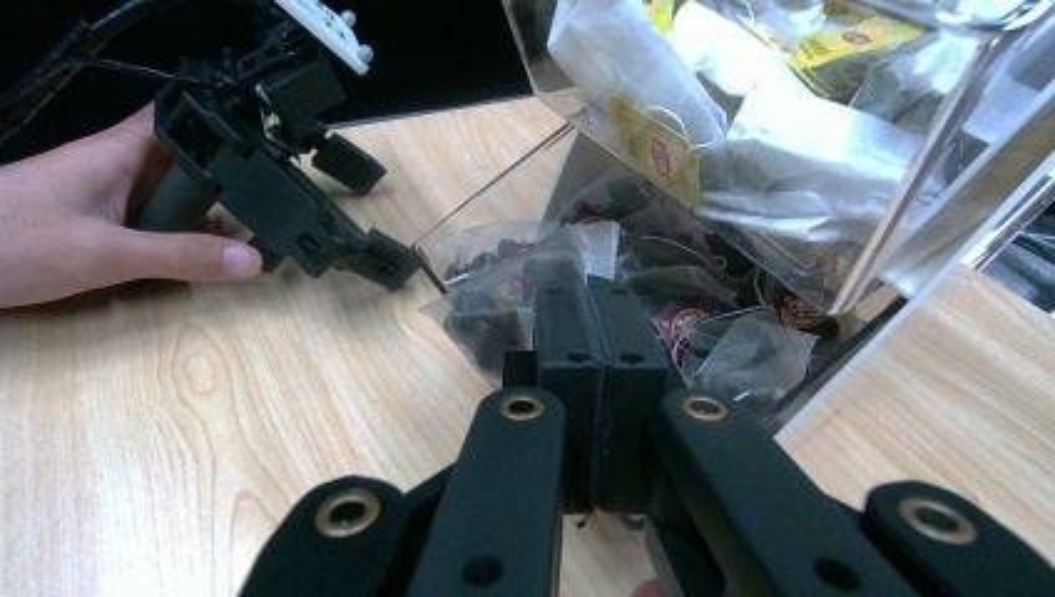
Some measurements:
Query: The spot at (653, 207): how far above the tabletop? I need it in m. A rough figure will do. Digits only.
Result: 0.10
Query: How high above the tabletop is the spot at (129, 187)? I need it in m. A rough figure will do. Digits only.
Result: 0.05
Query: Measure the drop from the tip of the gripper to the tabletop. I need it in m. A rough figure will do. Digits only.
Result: 0.13
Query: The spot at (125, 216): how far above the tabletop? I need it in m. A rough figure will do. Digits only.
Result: 0.04
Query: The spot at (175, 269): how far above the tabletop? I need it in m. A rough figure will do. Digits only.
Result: 0.03
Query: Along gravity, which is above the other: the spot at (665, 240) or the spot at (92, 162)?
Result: spot at (665, 240)
